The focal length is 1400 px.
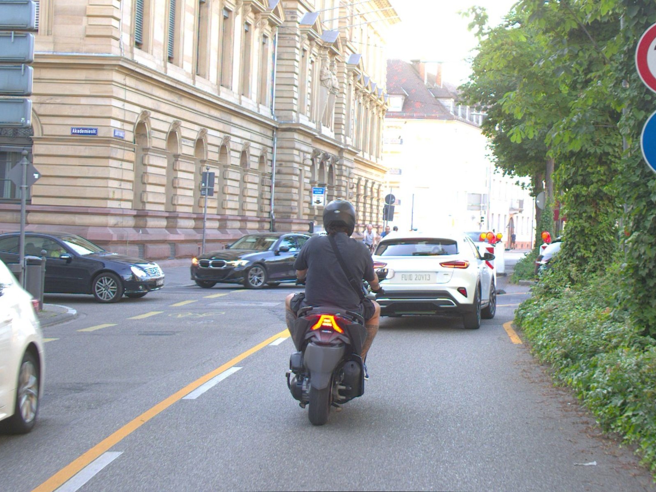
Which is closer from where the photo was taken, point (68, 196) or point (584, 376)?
point (584, 376)

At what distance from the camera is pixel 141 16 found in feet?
128

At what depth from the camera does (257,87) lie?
179ft

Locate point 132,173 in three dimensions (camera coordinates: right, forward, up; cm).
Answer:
(-530, 3818, 196)

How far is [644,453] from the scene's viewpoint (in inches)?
374

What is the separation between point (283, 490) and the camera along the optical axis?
8.12m

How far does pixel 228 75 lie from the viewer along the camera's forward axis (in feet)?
162

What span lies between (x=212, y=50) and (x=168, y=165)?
7353mm

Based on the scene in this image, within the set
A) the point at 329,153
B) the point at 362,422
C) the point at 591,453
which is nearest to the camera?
the point at 591,453

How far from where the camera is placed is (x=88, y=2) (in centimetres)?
3768

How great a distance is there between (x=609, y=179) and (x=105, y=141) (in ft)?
65.8

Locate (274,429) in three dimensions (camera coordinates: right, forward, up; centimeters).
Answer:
(-40, 1042, -135)

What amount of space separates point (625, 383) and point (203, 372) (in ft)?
20.4

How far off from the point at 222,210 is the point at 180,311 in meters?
23.3

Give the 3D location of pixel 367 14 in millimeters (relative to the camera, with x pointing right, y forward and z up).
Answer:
(2118, 75434, 12362)

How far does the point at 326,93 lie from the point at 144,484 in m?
58.6

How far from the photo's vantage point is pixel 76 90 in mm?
37555

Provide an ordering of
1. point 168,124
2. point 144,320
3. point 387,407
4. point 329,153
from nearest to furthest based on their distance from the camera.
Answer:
point 387,407
point 144,320
point 168,124
point 329,153

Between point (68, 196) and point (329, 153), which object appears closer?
point (68, 196)

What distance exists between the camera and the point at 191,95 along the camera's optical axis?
44.0m

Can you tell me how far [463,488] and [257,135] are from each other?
4582 centimetres

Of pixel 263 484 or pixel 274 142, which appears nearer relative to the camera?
pixel 263 484

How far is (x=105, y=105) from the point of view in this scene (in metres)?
37.5
